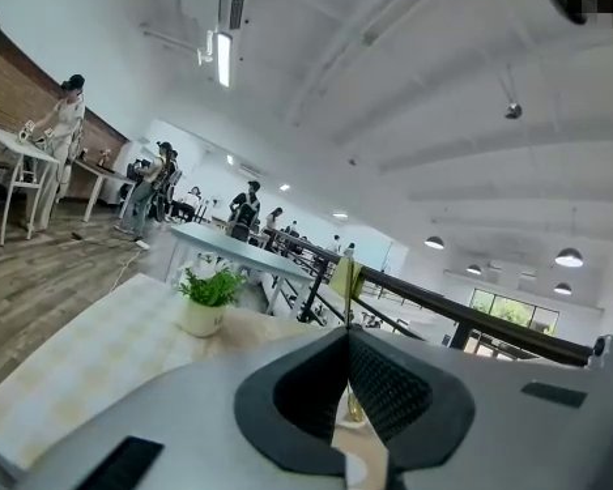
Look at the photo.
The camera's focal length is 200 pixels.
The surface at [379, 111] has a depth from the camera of 2.72m.
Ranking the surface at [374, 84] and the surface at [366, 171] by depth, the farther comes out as the surface at [366, 171].
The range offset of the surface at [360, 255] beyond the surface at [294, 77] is 2.38m.
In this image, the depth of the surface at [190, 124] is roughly 3.48m.
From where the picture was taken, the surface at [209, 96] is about 3.41m away.
